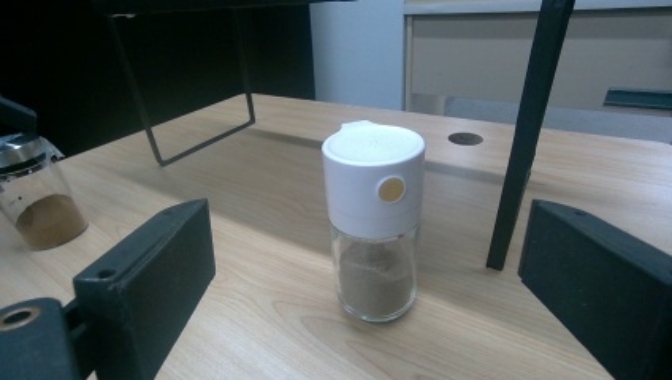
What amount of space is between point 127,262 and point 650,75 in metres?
1.816

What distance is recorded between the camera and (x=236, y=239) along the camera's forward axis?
375mm

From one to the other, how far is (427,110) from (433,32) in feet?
1.521

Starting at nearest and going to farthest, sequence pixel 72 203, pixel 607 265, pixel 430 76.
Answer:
pixel 607 265, pixel 72 203, pixel 430 76

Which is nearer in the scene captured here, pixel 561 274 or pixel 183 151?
pixel 561 274

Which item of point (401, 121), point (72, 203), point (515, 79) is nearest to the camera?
point (72, 203)

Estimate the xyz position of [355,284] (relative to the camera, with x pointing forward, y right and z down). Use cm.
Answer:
(24.9, 1.5, 6.8)

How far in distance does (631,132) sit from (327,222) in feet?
5.601

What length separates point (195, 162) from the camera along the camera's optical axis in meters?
0.566

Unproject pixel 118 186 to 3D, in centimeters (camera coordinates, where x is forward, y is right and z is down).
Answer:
(50.6, -32.1, -0.5)

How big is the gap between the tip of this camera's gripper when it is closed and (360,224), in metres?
0.104

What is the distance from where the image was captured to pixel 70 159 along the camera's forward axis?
60.7 cm

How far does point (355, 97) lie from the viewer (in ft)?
6.718

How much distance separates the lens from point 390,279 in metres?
0.242

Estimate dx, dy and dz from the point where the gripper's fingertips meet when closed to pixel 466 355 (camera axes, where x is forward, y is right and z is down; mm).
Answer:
(128, 83, 110)

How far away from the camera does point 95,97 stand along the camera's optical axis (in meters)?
0.961

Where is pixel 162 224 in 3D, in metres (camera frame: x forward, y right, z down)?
(0.075, -0.038, 0.008)

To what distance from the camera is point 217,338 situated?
0.264m

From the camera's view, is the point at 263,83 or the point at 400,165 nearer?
the point at 400,165

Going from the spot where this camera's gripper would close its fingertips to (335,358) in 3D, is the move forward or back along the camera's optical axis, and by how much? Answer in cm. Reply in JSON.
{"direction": "forward", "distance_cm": 13.2}

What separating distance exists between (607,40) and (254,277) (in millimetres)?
1655

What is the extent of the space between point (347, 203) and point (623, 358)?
0.155m

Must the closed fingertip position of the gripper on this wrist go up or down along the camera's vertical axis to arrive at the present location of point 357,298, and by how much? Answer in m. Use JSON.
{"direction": "down", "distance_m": 0.074}

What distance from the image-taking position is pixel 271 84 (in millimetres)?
1552

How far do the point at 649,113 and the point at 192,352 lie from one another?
1.795 m

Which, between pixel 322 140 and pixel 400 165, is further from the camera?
pixel 322 140

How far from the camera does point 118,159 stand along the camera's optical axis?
1.957 feet
